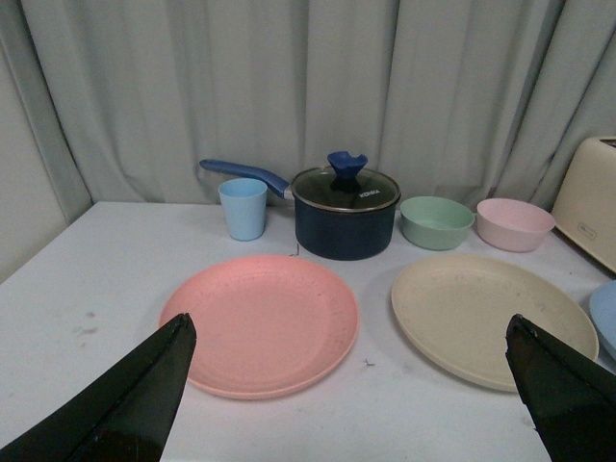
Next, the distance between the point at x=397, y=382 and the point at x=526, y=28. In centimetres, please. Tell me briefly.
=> Just about 51.1cm.
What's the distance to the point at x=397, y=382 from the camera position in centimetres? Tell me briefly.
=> 39.5cm or so.
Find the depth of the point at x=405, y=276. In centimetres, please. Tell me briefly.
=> Maybe 50.8cm.
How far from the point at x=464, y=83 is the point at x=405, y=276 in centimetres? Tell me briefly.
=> Looks like 32.0cm.
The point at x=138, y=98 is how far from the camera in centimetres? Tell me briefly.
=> Approximately 60.5cm.
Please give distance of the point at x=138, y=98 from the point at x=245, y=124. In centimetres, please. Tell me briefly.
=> About 17.3cm apart.
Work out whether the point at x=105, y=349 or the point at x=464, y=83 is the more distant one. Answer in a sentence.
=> The farther one is the point at x=464, y=83.
